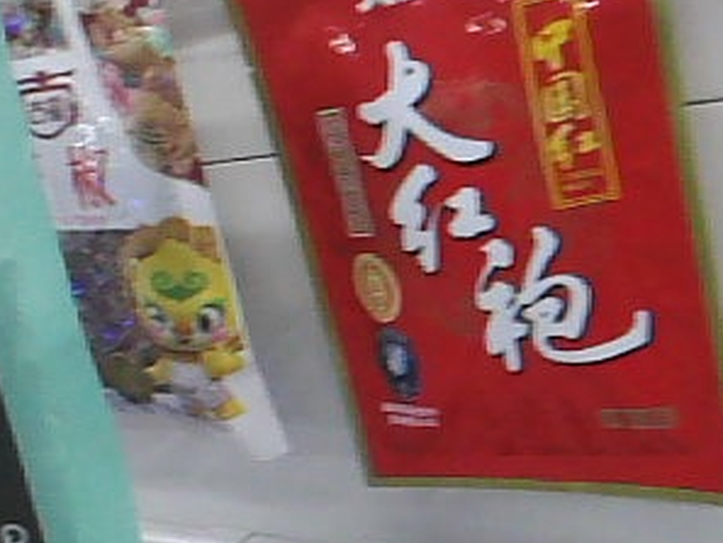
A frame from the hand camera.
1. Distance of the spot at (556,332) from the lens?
It's about 40.5 centimeters away.
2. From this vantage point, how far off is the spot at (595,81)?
Close to 37.5 centimeters.
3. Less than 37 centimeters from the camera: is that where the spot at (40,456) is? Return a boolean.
true
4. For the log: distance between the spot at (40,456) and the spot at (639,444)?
About 25.7 centimeters, straight-line.
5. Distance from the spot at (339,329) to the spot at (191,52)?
approx 14.9 centimeters
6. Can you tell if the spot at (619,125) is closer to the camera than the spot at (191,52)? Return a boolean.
true
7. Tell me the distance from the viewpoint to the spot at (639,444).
Roughly 40.6 centimeters.
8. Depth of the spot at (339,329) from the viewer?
Maybe 46.1 centimeters.
